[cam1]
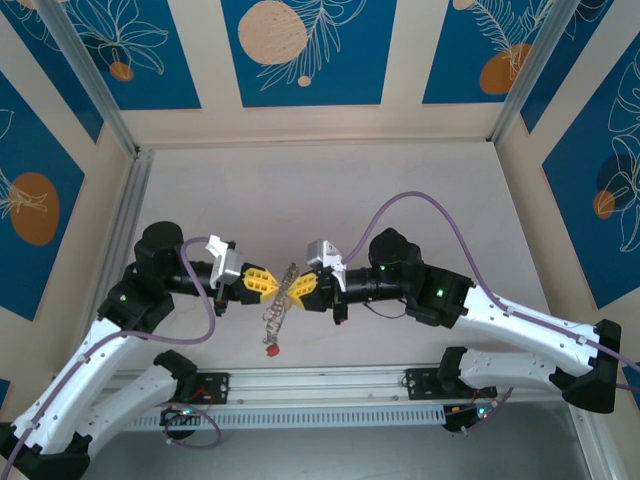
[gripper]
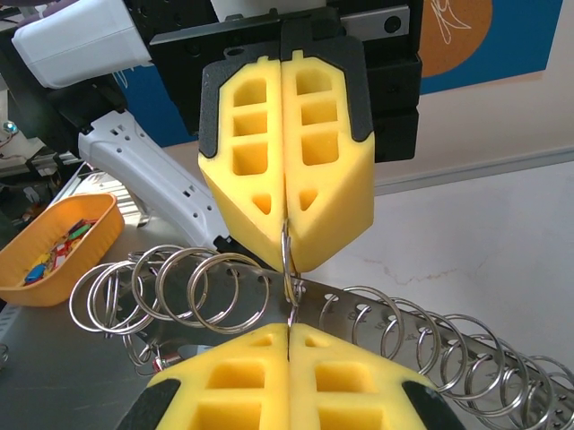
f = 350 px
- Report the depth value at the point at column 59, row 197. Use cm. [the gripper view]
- approximately 88.8 cm
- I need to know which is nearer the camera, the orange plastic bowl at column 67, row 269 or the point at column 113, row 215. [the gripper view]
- the orange plastic bowl at column 67, row 269
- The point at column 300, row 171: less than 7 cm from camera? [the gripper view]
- no
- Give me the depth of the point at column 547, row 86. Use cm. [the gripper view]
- approximately 63.1 cm
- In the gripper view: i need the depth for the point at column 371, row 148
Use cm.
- approximately 9.3 cm
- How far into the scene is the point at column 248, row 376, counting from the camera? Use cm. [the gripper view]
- approximately 7.3 cm
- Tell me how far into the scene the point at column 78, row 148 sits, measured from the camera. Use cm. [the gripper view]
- approximately 38.4 cm
